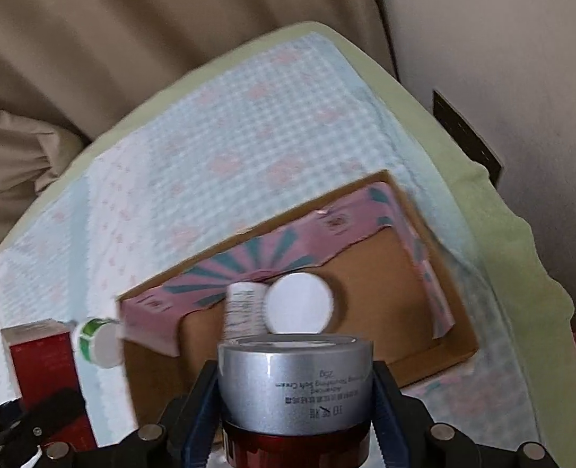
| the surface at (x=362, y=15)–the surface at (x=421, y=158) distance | 47.8 cm. |
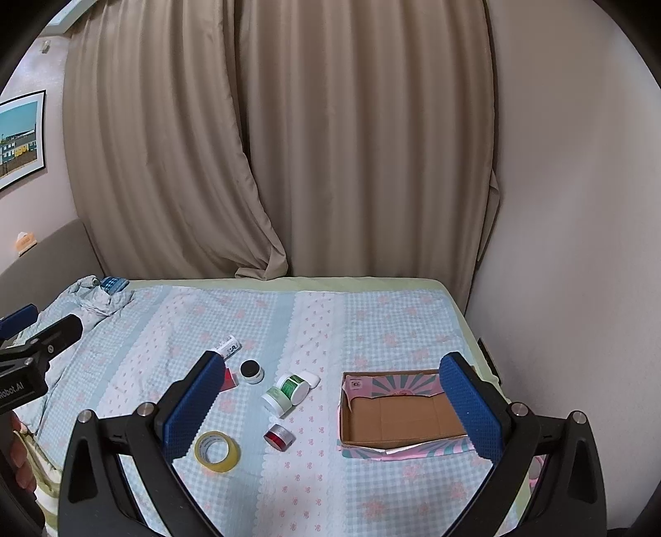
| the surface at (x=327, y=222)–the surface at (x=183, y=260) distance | 70.0 cm. |
